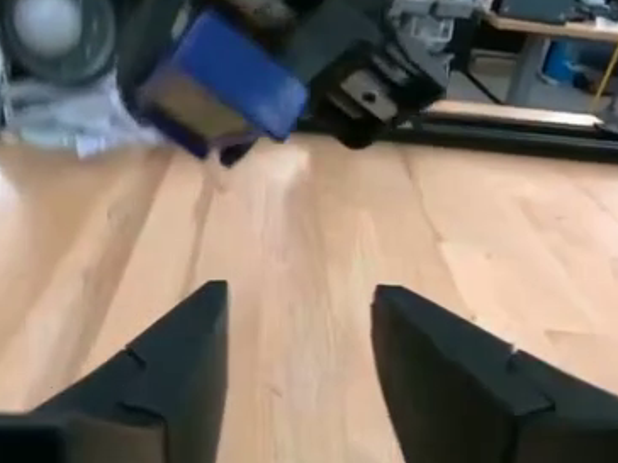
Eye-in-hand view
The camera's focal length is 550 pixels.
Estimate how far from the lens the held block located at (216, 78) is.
Maybe 13.5 cm.

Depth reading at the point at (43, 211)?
It's about 41.4 cm away.

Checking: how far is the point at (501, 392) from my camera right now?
6.6 cm or so.

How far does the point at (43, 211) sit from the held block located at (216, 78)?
Approximately 33.8 cm.

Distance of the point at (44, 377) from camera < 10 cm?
Nope.

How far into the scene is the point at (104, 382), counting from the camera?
About 6.3 cm from the camera.

